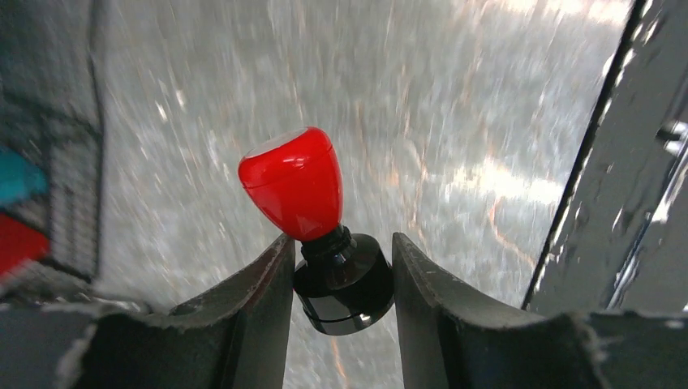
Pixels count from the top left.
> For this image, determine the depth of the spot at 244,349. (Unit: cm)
Around 7.2 centimeters.
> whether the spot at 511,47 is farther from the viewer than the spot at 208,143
No.
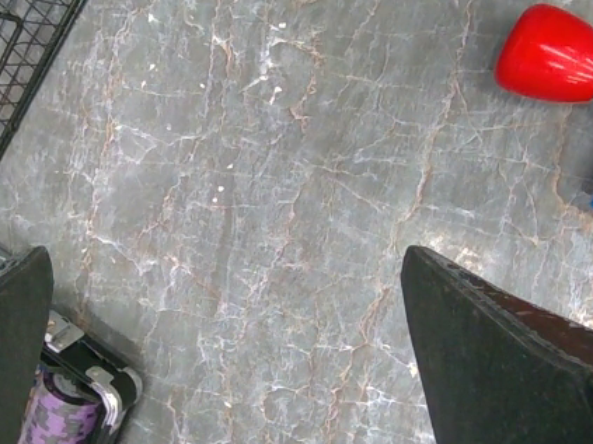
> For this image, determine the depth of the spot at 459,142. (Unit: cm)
Around 27.8 centimeters.
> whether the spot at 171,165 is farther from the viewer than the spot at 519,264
Yes.
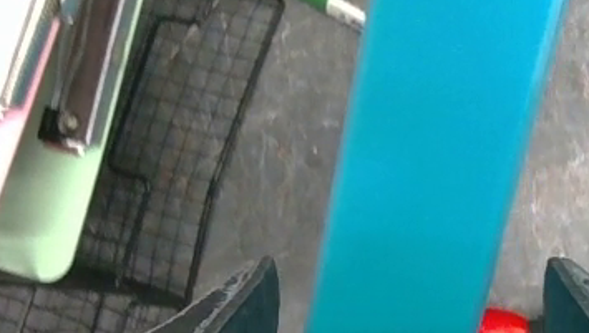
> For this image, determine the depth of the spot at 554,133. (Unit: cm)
Around 43.2 centimeters.
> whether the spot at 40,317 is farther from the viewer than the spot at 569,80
Yes.
